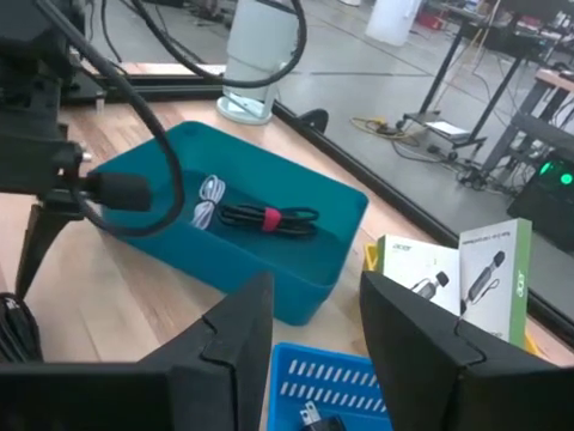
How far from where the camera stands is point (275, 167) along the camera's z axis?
49.2cm

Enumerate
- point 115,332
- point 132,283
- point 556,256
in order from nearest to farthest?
point 115,332, point 132,283, point 556,256

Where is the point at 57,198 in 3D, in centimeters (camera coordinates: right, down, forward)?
(-15.9, -1.2, 26.6)

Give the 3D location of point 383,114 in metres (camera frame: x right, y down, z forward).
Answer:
(0.847, -0.891, 3.448)

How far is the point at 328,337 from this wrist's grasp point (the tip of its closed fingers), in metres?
0.281

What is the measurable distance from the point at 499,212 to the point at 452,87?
1.437 meters

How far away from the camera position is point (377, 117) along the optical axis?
336.9cm

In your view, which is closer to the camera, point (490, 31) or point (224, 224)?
point (224, 224)

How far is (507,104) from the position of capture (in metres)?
3.038

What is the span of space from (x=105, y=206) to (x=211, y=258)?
10.8 centimetres

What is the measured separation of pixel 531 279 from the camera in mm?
2046

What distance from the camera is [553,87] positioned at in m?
2.608

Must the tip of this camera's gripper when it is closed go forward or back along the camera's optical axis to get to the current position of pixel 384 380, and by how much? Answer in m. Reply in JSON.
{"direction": "back", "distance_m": 0.021}

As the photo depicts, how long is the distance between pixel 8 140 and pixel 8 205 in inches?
8.16

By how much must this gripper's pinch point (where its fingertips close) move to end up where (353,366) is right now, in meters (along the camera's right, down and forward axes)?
(0.040, 0.092, 0.176)

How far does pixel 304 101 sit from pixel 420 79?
6.064 ft

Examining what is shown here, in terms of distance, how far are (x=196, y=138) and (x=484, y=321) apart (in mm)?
391

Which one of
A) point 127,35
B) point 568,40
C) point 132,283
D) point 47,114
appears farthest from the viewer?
point 127,35

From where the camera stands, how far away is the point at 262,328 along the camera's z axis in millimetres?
81

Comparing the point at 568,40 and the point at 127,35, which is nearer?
the point at 568,40

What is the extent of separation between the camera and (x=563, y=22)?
268.7 centimetres

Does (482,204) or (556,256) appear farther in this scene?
(482,204)

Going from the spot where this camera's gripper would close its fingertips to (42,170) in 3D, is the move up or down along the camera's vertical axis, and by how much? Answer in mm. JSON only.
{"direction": "up", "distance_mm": 48}

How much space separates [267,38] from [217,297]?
434mm

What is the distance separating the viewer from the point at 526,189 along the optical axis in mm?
2604

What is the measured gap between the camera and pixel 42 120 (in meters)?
0.246

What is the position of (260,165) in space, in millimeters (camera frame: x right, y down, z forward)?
(-35, -63, 499)
